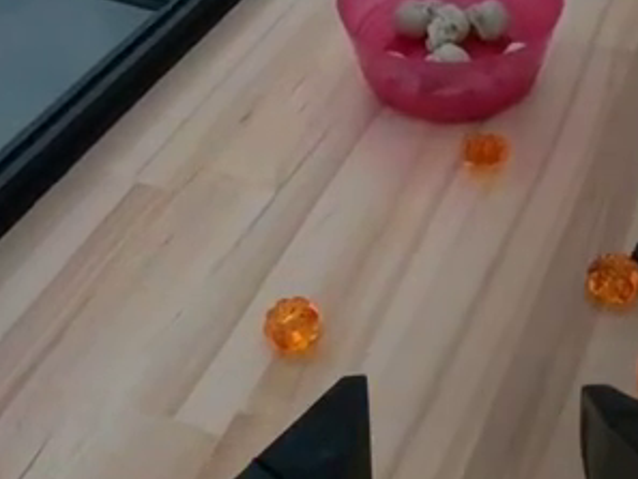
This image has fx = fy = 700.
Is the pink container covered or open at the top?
Open at the top
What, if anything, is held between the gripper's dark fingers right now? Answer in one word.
Nothing
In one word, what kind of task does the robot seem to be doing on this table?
Sorting
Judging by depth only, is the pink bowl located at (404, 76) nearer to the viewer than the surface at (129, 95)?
yes
